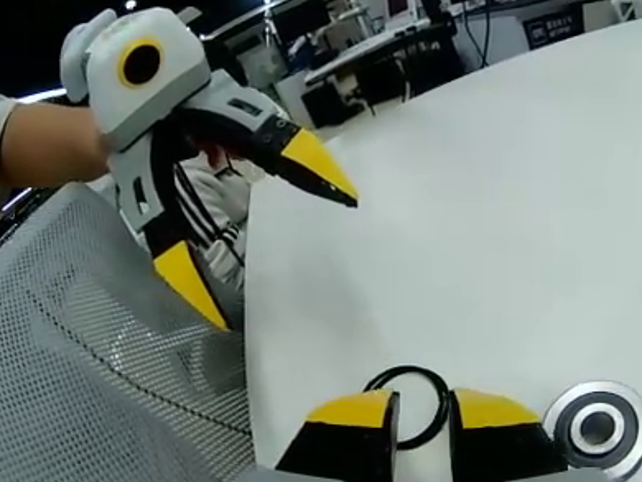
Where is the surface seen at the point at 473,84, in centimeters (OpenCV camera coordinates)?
(23.5, -25.6, 48.5)

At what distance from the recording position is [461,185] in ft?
0.887

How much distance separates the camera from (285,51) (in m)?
3.332

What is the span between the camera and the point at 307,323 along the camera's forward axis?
0.237m

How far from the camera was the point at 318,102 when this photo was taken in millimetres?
3489

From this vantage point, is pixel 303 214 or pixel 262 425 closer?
pixel 262 425

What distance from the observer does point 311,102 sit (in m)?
3.499

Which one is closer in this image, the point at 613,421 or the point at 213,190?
the point at 613,421

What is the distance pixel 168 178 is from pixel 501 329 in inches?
7.97

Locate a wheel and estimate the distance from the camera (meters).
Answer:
(598, 423), 0.078 meters

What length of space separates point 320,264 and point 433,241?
0.316 feet

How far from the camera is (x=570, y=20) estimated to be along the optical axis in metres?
1.369

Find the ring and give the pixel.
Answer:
[407, 390]

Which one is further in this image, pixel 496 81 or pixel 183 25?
pixel 496 81

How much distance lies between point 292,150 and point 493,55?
221.5 centimetres

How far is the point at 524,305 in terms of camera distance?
0.155 metres

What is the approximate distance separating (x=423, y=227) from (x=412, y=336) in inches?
3.88

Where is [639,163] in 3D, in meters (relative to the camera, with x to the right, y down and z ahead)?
(0.229, -0.057, 0.172)

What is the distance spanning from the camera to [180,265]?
6.27 inches
